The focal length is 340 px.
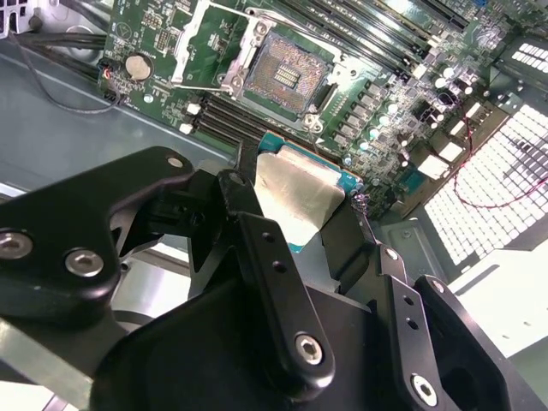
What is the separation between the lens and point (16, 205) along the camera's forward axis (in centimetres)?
6.6

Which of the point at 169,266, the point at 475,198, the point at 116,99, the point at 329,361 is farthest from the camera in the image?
the point at 116,99

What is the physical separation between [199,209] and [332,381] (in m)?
0.06

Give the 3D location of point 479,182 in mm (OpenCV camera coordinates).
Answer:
(163, -16, 265)

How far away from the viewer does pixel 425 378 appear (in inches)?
2.75

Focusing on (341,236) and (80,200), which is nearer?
(80,200)

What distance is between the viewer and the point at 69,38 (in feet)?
0.92

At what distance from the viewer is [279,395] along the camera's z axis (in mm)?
60

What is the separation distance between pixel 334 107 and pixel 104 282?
27.0 centimetres

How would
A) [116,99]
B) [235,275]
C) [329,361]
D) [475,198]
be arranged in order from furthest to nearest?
[116,99] > [475,198] > [235,275] > [329,361]

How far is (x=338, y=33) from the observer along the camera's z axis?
0.26 metres

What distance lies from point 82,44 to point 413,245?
1.068ft

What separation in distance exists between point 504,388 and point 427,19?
0.854 ft

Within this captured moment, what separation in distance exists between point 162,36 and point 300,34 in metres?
0.11

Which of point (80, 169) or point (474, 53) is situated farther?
point (474, 53)

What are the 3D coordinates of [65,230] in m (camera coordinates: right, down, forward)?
(-0.041, 0.005, 0.066)

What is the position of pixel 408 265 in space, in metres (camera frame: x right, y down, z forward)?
(0.109, 0.049, 0.270)

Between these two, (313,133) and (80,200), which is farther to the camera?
(313,133)

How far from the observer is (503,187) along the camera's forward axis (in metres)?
0.24

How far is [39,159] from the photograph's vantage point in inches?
8.31

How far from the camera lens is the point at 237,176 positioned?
0.378ft

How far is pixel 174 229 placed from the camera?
0.11 metres
